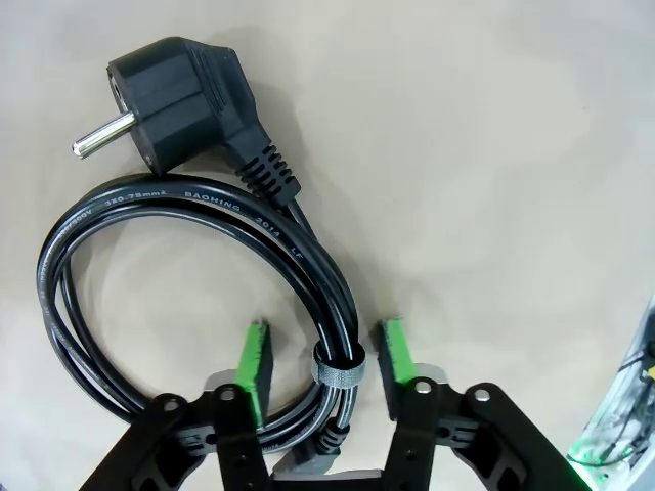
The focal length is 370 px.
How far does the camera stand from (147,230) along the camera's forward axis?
0.438 feet

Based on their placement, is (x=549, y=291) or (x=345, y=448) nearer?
(x=549, y=291)

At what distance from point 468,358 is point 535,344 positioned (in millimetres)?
38

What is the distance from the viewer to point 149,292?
14.5 cm

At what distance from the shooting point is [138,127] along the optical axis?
0.086 m

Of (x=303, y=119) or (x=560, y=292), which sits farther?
(x=560, y=292)

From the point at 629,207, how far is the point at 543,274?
5.8cm

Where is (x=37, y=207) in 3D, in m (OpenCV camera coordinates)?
(-0.127, -0.020, 0.127)

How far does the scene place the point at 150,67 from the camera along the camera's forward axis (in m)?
0.080

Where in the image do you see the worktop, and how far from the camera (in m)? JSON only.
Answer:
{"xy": [491, 154], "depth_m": 0.125}

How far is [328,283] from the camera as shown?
126 millimetres

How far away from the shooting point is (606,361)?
17.4 cm

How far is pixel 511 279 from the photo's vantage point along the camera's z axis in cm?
14.7

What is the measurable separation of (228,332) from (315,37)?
0.397 feet

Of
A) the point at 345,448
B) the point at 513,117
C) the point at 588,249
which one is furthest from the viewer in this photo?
the point at 345,448

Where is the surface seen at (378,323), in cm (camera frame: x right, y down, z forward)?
(2.2, 3.0, 15.3)

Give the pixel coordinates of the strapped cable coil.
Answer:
[184,195]

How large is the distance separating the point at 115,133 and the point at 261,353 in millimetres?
88

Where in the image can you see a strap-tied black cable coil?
(204,199)

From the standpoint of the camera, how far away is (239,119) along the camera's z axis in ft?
0.329
